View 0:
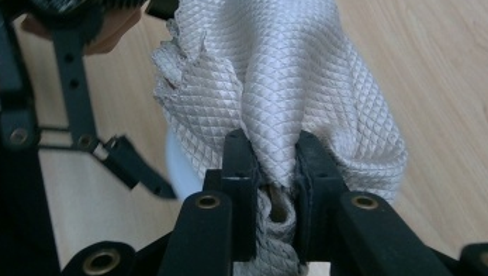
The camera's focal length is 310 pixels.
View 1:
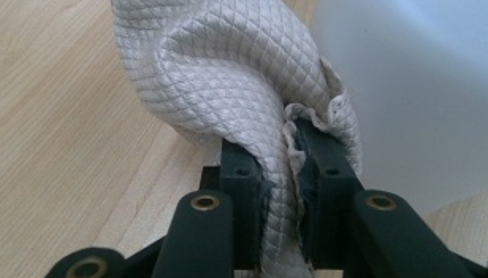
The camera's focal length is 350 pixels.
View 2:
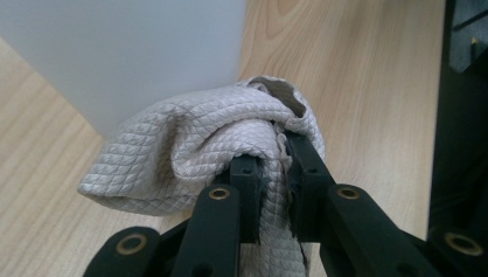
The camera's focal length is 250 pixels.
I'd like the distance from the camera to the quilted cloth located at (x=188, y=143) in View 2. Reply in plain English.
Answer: 0.090 metres from the camera.
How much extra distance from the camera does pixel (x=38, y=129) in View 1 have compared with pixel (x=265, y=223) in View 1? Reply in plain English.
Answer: by 0.093 metres
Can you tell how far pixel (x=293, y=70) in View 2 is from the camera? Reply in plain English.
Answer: It's about 0.184 metres away.
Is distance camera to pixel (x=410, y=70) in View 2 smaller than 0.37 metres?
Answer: Yep
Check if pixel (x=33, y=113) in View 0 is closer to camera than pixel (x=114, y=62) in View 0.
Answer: Yep
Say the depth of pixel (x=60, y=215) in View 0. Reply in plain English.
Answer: The camera is 0.234 metres from pixel (x=60, y=215) in View 0.
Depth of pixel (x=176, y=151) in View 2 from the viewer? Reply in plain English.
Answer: It's roughly 0.092 metres from the lens.
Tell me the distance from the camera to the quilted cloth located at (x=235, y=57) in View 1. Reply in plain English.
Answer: Depth: 0.095 metres.
